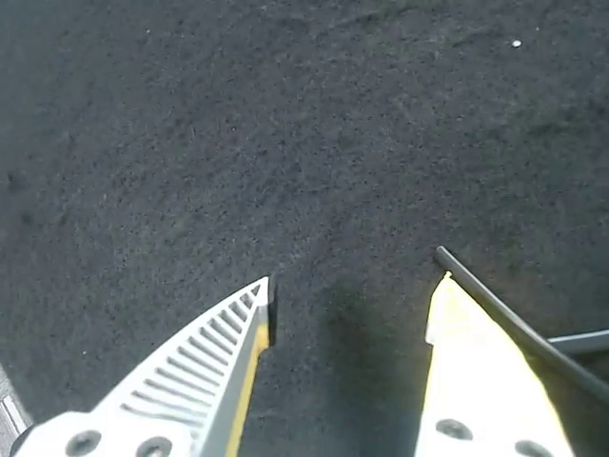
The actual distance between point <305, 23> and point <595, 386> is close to 5.6 inches.
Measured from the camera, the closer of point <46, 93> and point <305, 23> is point <305, 23>.
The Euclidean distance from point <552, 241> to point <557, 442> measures 2.8 inches.
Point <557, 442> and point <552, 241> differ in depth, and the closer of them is point <557, 442>.
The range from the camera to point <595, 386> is 4.6 inches.
